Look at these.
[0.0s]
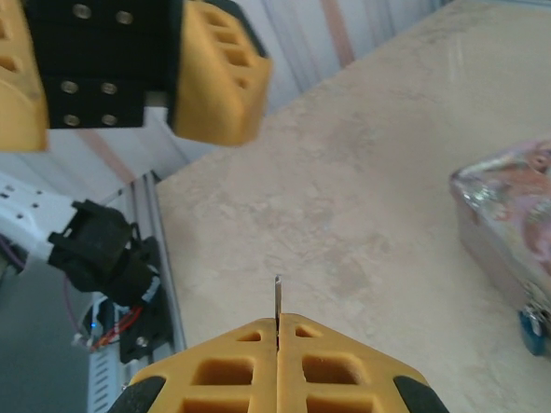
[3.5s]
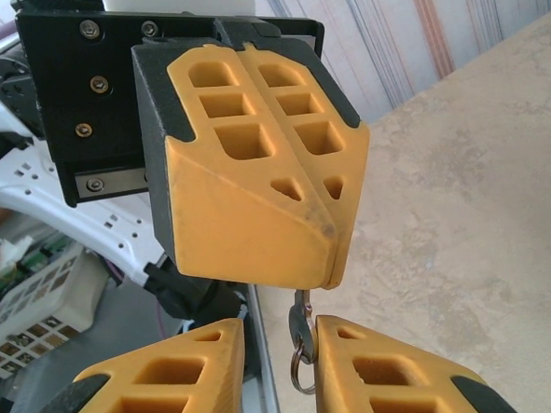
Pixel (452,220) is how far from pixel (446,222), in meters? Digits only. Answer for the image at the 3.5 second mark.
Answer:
0.007
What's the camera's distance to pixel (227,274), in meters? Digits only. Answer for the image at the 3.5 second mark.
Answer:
0.083
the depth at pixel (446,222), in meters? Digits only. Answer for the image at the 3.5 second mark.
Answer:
0.433
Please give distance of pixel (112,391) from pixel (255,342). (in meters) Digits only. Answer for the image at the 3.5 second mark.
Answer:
0.420
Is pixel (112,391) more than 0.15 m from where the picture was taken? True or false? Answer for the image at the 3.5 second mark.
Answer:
False
